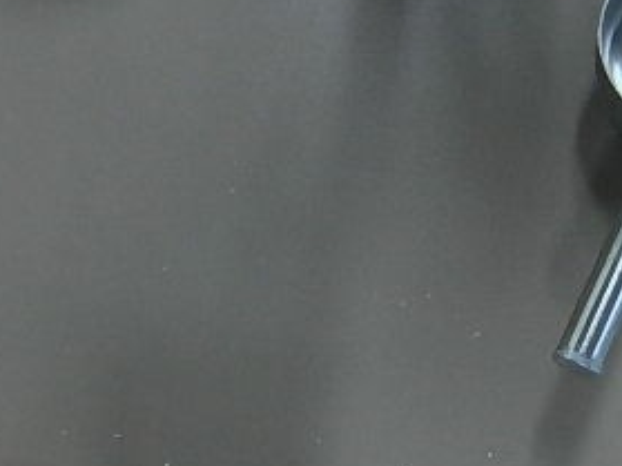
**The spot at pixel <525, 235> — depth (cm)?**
43.3 cm

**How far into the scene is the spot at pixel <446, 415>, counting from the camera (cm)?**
42.2 cm

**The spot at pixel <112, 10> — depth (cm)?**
46.6 cm

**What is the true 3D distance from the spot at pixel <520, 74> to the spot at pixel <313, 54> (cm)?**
9.0 cm

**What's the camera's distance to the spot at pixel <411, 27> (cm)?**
45.4 cm

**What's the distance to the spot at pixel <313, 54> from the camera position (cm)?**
45.5 cm

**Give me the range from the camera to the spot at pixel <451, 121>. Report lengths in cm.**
44.5 cm

